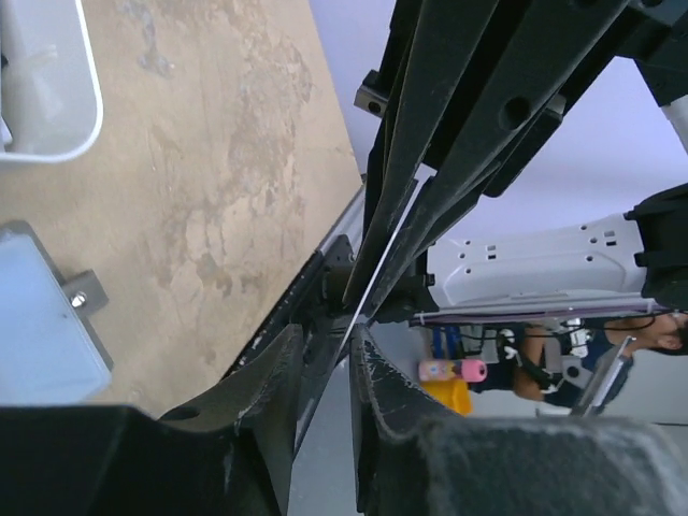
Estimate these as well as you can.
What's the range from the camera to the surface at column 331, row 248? 0.572 metres
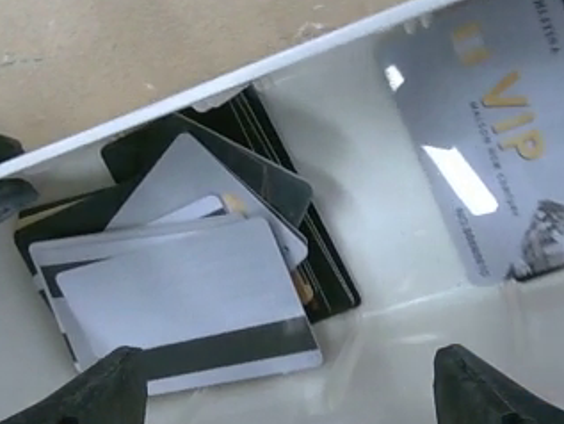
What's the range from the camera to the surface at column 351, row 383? 0.225 metres
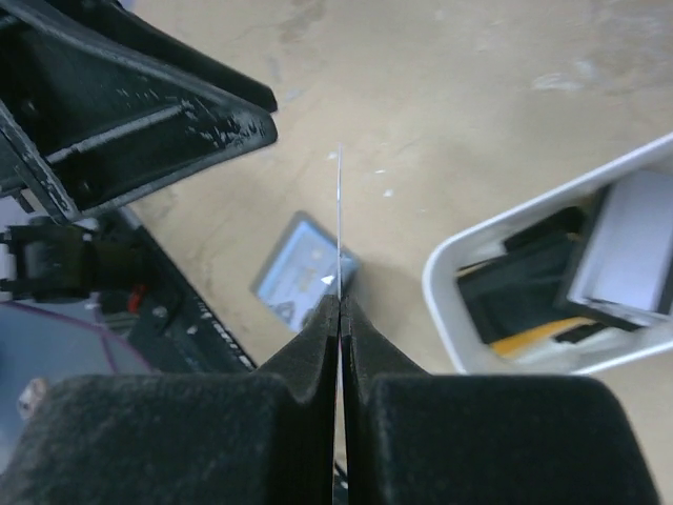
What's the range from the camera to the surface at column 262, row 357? 0.442 metres
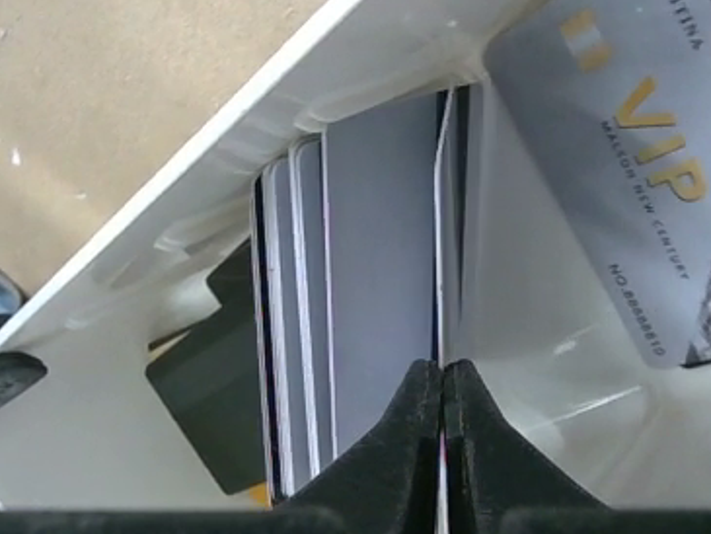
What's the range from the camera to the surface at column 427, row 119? 0.167 metres
